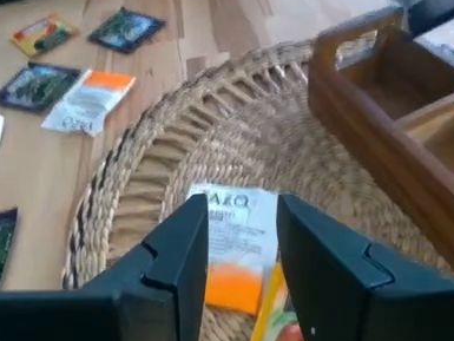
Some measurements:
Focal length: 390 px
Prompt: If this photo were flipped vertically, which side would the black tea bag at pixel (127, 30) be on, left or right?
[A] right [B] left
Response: B

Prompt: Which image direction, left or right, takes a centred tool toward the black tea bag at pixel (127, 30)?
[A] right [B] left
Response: B

